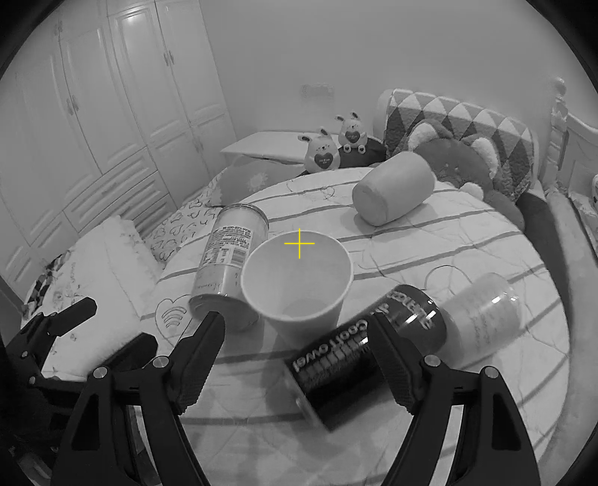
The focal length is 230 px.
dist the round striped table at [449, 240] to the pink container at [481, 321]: 150 mm
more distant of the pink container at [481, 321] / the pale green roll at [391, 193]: the pale green roll
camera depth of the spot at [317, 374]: 119 mm
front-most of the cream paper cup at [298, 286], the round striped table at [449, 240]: the cream paper cup
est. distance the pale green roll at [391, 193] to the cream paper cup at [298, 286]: 157 mm
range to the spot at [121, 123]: 1023 mm
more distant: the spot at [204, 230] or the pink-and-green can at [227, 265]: the spot at [204, 230]
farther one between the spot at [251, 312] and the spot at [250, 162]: the spot at [250, 162]
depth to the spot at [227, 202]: 1142 mm
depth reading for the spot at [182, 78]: 1184 mm
